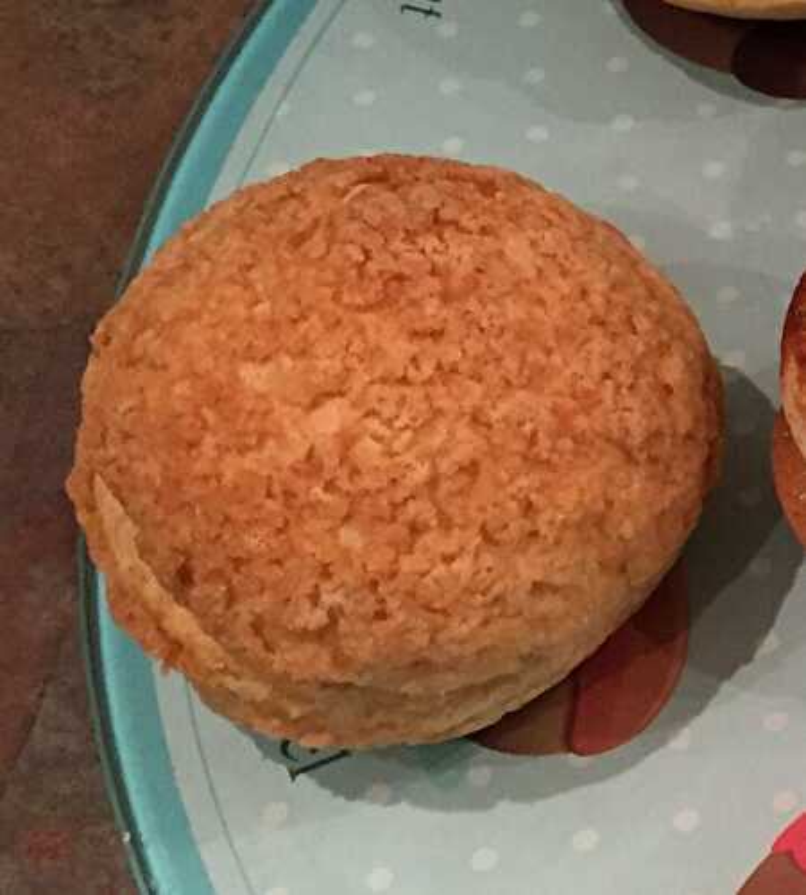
farther from lens, the point at [720, 337] or the point at [348, 478] = point at [720, 337]
depth reading for the round pastry at pixel [391, 446] (mm) = 260
Euclidean distance the round pastry at pixel [391, 446] to the point at [776, 724] (mm) = 56
estimated depth of the point at [776, 724] (mm) = 279
